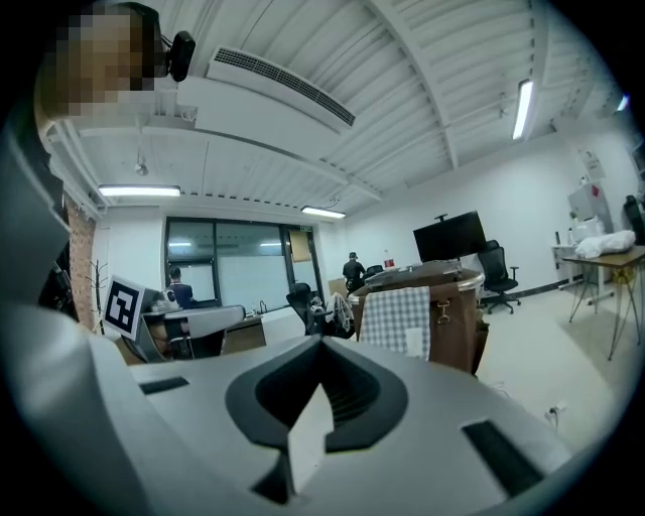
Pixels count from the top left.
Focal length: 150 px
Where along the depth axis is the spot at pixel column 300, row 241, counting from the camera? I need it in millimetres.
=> 4031 millimetres.
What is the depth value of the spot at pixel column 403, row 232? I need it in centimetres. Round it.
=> 326 centimetres.
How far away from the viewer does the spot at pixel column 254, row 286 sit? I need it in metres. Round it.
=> 3.07 metres.
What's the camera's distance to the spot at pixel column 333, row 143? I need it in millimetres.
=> 1556 millimetres.
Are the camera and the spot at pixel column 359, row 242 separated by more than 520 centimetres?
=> No.
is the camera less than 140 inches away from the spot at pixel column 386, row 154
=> Yes.
